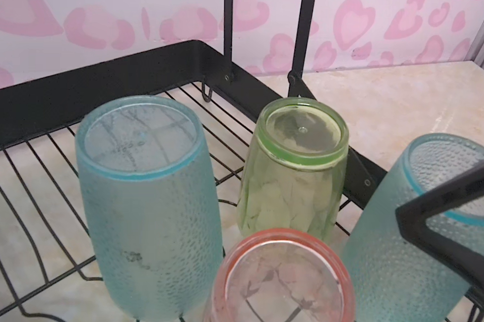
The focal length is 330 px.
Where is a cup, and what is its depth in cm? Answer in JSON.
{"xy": [143, 159], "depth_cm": 14.8}
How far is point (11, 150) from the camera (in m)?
0.302
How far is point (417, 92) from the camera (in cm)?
51.3
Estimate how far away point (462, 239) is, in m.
0.162
